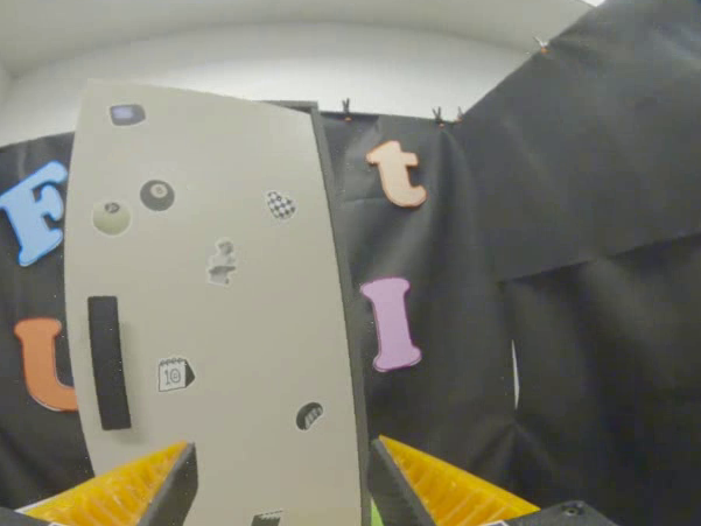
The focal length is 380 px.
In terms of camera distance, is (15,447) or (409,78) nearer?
(15,447)

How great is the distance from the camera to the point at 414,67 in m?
1.649

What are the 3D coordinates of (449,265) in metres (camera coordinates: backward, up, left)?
(-1.154, -0.002, -0.307)

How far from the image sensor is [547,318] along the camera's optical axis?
0.984m

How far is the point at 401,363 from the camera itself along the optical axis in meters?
1.043

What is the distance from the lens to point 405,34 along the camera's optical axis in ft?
5.617

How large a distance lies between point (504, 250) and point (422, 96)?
946 millimetres

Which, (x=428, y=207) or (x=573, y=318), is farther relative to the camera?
(x=428, y=207)

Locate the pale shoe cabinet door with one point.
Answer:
[216,339]

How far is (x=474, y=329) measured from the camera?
1116 mm

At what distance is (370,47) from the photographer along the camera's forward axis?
164.4cm

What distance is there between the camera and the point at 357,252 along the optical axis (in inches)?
42.89

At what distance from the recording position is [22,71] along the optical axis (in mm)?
1230

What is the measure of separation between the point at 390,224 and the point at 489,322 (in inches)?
17.99

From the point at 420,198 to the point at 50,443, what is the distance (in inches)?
53.65

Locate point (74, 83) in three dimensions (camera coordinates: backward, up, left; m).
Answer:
(-1.295, 1.078, 1.239)

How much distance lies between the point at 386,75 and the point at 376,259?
1.119 meters

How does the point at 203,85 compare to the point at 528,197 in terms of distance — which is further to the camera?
the point at 203,85
